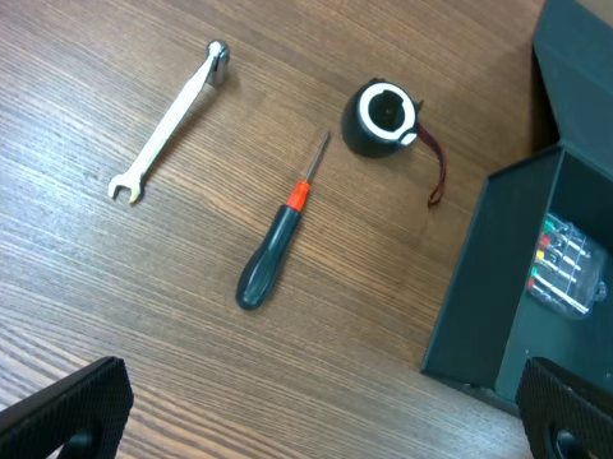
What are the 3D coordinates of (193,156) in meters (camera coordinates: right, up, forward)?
(-0.080, 0.052, 0.299)

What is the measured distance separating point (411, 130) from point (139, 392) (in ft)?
0.849

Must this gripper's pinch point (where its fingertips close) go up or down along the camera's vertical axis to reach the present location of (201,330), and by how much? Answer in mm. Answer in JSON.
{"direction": "down", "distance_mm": 34}

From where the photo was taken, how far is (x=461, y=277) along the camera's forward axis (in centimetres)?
32.5

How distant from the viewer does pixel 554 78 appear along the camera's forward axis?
35.8 centimetres

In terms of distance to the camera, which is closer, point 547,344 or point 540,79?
point 547,344

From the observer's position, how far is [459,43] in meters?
0.377

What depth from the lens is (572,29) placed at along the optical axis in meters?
0.417

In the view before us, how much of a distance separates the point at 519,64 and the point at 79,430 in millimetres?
447

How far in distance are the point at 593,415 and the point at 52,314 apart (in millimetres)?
281

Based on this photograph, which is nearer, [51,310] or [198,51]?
[51,310]

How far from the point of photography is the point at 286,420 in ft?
0.928

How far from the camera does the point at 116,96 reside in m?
0.293

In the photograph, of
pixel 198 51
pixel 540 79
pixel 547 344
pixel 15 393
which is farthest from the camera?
pixel 540 79

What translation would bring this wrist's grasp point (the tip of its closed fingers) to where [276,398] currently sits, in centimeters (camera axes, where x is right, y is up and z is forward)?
(-2.4, -8.2, 18.9)

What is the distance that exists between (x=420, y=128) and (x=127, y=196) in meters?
0.237

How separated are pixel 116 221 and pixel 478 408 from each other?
0.989ft

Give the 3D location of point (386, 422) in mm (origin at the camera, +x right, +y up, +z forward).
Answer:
(59, -142, 299)

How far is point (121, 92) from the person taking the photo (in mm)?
294

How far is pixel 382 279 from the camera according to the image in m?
0.318

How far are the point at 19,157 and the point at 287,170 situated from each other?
6.85 inches

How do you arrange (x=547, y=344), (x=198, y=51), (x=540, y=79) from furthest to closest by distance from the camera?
(x=540, y=79) > (x=547, y=344) > (x=198, y=51)

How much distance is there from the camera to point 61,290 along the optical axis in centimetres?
26.4

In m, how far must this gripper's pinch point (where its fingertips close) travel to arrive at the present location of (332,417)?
0.220

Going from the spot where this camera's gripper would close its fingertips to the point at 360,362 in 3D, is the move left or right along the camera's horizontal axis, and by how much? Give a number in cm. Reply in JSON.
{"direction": "right", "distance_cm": 3.6}

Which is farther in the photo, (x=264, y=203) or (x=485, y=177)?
(x=485, y=177)

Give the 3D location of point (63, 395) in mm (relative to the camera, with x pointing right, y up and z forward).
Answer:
(-43, -30, 75)
